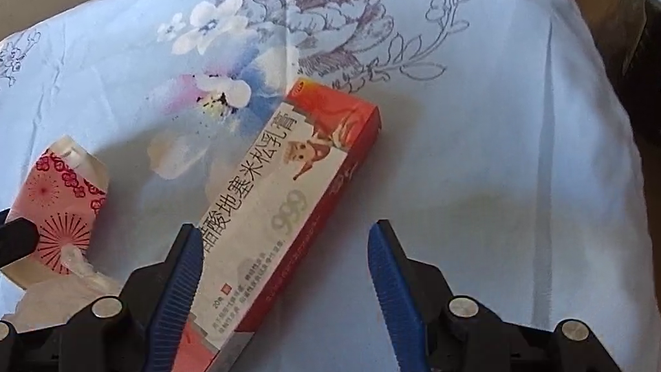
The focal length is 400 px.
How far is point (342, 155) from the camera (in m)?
0.149
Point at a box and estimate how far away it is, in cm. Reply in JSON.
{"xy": [259, 226], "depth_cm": 14.3}
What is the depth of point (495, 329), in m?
0.066
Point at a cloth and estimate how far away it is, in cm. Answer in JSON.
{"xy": [504, 170], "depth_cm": 14.5}
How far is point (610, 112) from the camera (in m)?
0.134
